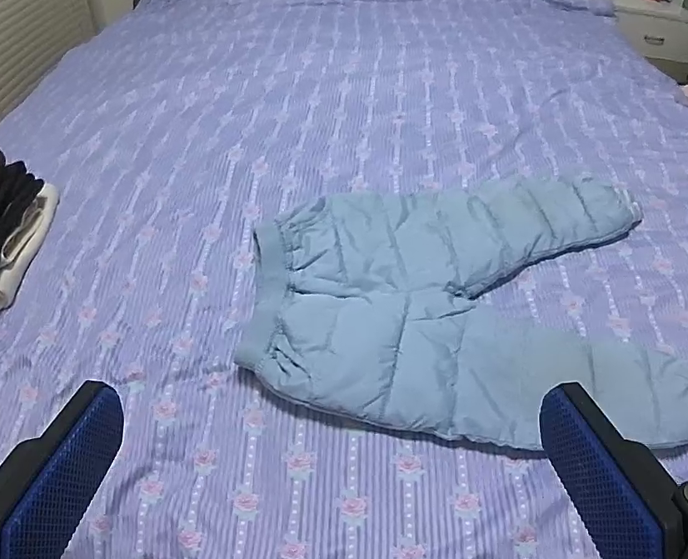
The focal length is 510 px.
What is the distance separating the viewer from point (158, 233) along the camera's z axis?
2.206 feet

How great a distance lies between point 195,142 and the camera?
818mm

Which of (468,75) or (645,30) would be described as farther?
(645,30)

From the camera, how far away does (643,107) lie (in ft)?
2.826

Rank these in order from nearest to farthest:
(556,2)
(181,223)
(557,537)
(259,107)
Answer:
(557,537) < (181,223) < (259,107) < (556,2)

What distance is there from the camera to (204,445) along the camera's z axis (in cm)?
48.8

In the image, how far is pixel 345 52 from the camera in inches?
40.85

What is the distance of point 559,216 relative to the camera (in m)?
0.625

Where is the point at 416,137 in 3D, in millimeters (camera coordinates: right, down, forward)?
(116, -224, 798)

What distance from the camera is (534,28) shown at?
1.200 meters

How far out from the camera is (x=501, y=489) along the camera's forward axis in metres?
0.436

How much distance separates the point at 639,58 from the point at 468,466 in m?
1.222

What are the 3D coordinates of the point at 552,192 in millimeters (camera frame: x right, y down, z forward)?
(281, -113, 649)

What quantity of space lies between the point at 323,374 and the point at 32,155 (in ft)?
2.550

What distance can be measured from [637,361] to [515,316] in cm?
15.1

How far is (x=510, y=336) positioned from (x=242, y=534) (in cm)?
32.9

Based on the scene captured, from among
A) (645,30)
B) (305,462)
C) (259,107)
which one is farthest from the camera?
(645,30)

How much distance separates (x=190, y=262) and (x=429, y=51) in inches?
28.43

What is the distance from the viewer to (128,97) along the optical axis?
968 millimetres

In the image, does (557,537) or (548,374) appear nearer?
(557,537)

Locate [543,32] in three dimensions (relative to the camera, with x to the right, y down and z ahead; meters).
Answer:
(0.538, -0.649, 1.192)

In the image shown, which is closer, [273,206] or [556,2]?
[273,206]

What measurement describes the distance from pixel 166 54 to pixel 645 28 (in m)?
1.890
